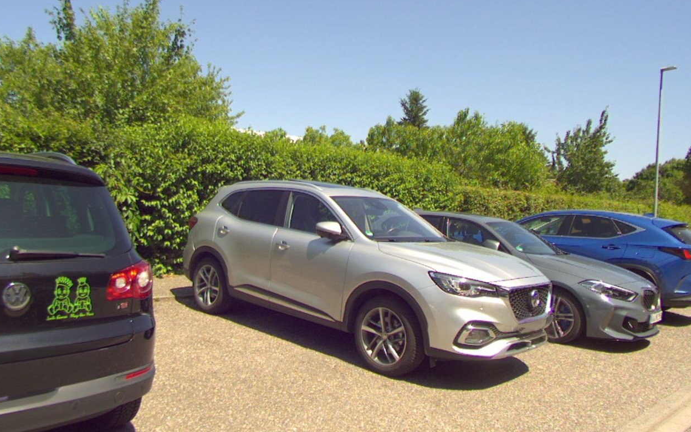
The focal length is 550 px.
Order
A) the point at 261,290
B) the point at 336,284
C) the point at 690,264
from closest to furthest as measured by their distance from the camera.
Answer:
the point at 336,284, the point at 261,290, the point at 690,264

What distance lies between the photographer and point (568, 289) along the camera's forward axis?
6886 mm

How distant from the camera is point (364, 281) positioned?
5.08 m

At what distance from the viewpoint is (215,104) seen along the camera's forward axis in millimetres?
13575

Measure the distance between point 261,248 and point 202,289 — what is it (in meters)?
1.23

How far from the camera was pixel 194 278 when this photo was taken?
6.95 m

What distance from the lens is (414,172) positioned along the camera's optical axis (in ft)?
44.4

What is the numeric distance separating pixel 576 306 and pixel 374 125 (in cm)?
1533

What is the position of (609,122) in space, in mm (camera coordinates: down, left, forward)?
(-4497, -13158, 29593)

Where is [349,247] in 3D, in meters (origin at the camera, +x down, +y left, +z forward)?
(0.29, -0.03, 5.29)

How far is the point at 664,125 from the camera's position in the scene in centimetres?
2769

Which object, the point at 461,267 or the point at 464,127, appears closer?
the point at 461,267

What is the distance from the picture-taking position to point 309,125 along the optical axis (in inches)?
1889

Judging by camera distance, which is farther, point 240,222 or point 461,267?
point 240,222

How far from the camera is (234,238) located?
6.41 m

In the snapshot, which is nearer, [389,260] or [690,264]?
[389,260]

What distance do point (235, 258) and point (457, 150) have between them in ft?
52.4

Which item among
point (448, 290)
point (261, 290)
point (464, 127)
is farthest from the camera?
point (464, 127)

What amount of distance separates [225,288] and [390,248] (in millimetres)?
2398

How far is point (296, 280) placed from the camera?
5.66 metres

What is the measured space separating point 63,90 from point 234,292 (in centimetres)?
610

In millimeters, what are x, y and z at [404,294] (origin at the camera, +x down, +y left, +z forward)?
(643, -497, 4803)

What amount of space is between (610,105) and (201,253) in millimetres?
27801
